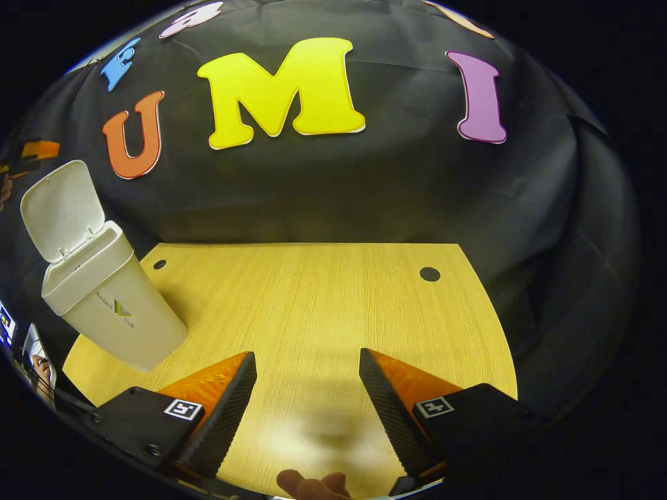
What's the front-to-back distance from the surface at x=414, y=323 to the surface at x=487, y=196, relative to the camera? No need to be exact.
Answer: around 3 in
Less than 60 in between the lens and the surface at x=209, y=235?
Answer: yes
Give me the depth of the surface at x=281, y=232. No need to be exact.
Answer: around 25 in
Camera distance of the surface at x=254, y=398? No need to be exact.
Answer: around 11 in
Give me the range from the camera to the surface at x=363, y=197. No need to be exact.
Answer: around 21 in
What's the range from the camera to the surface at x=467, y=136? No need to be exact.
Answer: around 15 in
